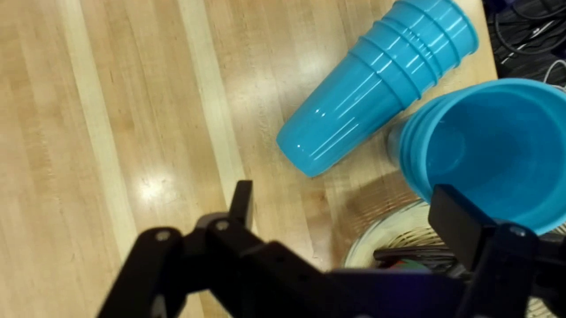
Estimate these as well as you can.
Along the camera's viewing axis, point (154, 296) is 80mm out.
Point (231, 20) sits 331mm from the camera.
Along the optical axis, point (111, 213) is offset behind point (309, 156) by 88mm.
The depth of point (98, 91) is 352mm.
